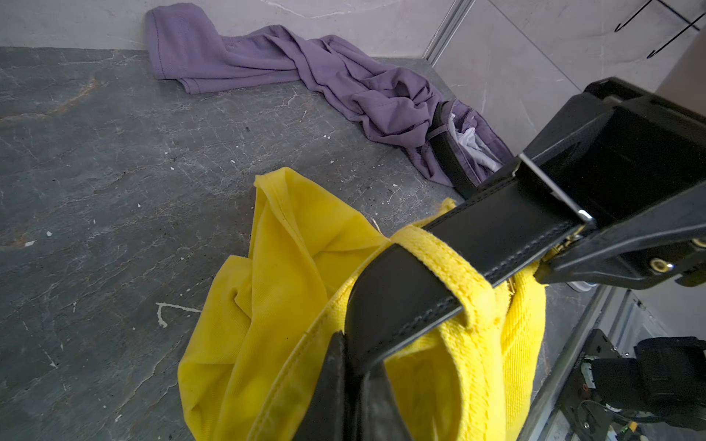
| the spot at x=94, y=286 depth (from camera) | 23.9 cm |
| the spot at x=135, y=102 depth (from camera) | 33.9 cm |
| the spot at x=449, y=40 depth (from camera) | 71.4 cm |
